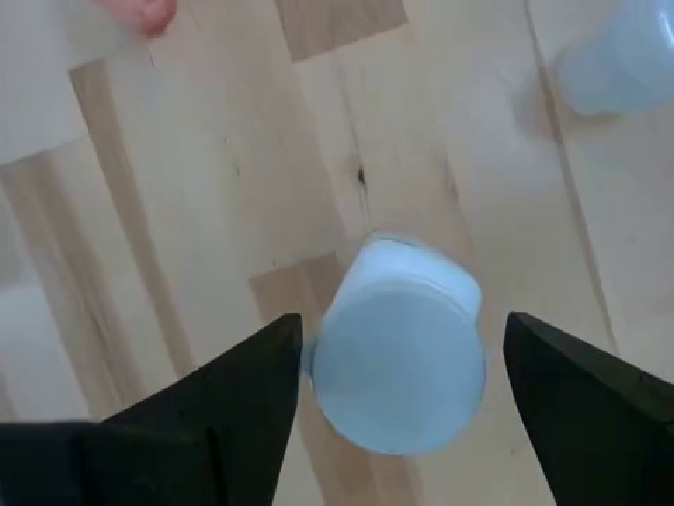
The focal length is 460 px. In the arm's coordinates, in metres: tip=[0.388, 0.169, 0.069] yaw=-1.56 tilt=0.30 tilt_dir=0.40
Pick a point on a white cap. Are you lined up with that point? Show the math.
White cap: at (399, 345)
Going straight down, the gripper lands at: (407, 334)
Offset right in the picture ≈ -0.001 m
Offset up in the picture ≈ 0.000 m
Picture right, in the arm's axes = (cos(yaw), sin(yaw)) = (cos(-1.56), sin(-1.56)) = (0.011, -1.000)
Picture up, in the arm's axes = (-sin(yaw), cos(yaw)) = (1.000, 0.011)
Move = offset right × picture right + offset up × picture up = -0.001 × (0.011, -1.000) + 0.000 × (1.000, 0.011) = (0.000, 0.001) m
New position = tip + move = (0.388, 0.169) + (0.000, 0.001) = (0.388, 0.170) m
Length of the move = √(0.000² + 0.001²) = 0.001 m
Lined up (within 0.02 m)? 0.001 < 0.02, so yes
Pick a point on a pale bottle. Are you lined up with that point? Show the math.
Pale bottle: at (652, 56)
Going straight down, the gripper lands at: (407, 334)
Offset right in the picture ≈ 0.061 m
Offset up in the picture ≈ 0.069 m
Picture right, in the arm's axes = (cos(yaw), sin(yaw)) = (cos(-1.56), sin(-1.56)) = (0.011, -1.000)
Picture up, in the arm's axes = (-sin(yaw), cos(yaw)) = (1.000, 0.011)
Move = offset right × picture right + offset up × picture up = 0.061 × (0.011, -1.000) + 0.069 × (1.000, 0.011) = (0.070, -0.060) m
New position = tip + move = (0.388, 0.169) + (0.070, -0.060) = (0.458, 0.109) m
Length of the move = √(0.070² + (-0.060)²) = 0.092 m
Lined up (within 0.02 m)? 0.092 ≥ 0.02, so no
